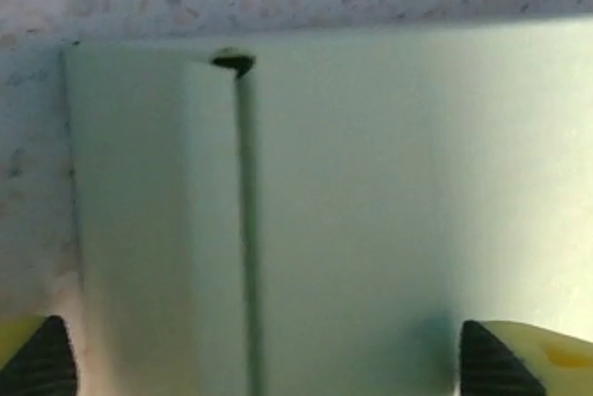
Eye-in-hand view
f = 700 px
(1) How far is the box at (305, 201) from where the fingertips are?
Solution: It measures 28 millimeters.
